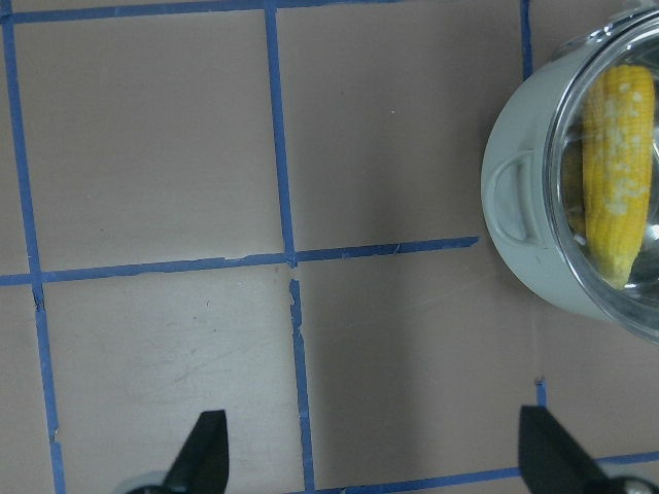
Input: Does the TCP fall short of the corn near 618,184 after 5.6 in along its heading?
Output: Yes
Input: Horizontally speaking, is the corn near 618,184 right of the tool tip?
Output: Yes
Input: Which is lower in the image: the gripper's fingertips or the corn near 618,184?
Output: The gripper's fingertips
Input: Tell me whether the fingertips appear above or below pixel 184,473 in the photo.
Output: Above
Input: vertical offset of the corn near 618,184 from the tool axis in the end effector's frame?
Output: 3.3 in up
